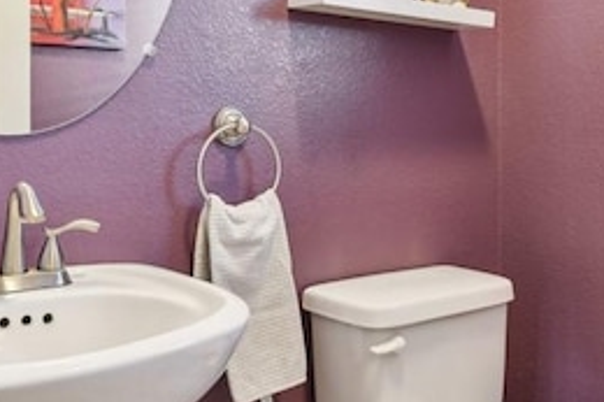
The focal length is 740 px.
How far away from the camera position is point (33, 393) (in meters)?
0.70

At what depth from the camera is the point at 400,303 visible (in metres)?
1.31

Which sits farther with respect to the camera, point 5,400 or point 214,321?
point 214,321

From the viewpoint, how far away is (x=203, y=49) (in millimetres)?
1269

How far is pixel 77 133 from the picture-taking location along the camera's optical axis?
1164 mm

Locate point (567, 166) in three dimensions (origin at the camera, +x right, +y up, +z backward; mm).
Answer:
(576, 78, -1582)

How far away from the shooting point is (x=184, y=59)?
1251 mm

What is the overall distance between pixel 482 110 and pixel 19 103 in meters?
1.02

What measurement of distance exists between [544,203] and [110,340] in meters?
1.01

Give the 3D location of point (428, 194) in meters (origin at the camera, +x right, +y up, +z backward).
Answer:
(0.28, 0.02, -1.61)

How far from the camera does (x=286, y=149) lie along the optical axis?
1.39 m

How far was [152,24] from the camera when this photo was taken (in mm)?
1213

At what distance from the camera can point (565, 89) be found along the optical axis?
5.15ft

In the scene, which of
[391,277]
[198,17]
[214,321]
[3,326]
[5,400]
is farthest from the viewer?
[391,277]

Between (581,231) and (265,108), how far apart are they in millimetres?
736

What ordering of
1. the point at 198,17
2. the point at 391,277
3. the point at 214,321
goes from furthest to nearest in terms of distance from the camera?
the point at 391,277, the point at 198,17, the point at 214,321

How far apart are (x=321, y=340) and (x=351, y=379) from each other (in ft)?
0.32

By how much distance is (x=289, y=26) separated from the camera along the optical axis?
1.36m

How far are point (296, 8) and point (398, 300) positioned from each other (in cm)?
56

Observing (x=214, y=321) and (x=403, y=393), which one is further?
(x=403, y=393)

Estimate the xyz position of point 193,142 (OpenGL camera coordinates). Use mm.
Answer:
(-185, 103, -1276)

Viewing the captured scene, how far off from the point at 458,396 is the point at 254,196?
1.75ft

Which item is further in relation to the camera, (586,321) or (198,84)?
(586,321)
